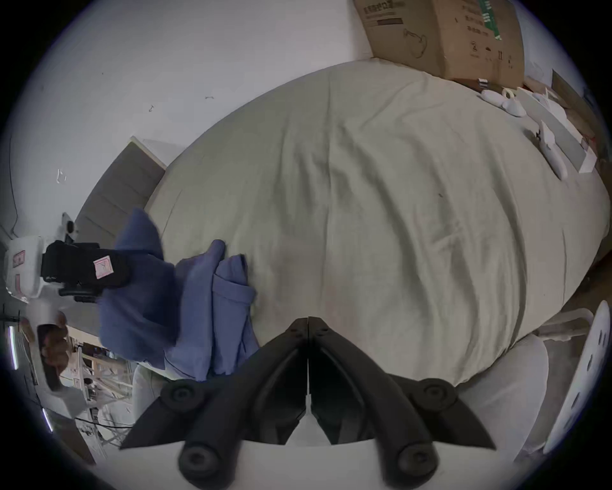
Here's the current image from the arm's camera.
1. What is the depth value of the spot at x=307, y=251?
Looking through the camera, the spot at x=307, y=251 is about 0.199 m away.
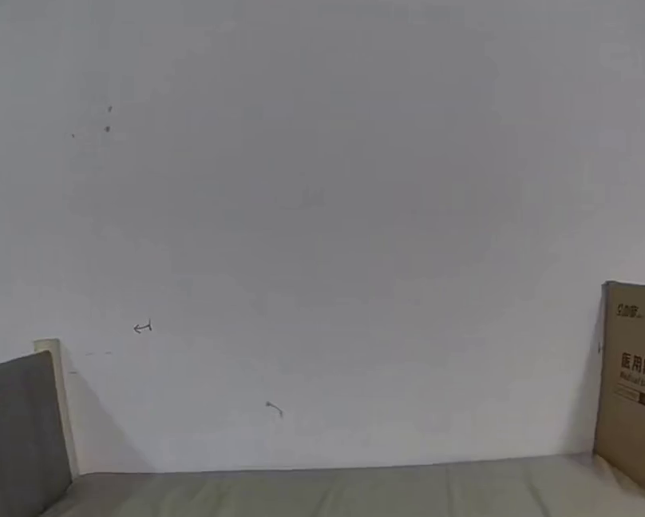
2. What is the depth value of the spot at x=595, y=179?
Looking through the camera, the spot at x=595, y=179 is about 1.138 m away.
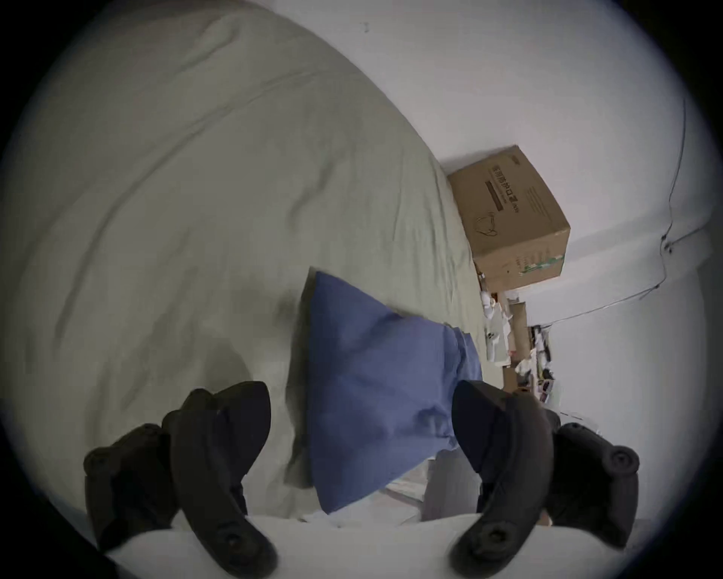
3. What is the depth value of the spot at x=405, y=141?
Looking through the camera, the spot at x=405, y=141 is about 0.543 m away.
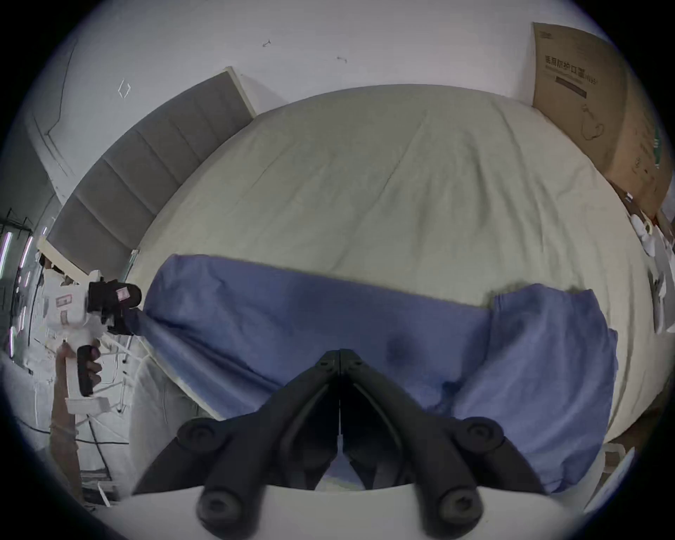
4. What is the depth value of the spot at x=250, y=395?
Looking through the camera, the spot at x=250, y=395 is about 0.147 m away.
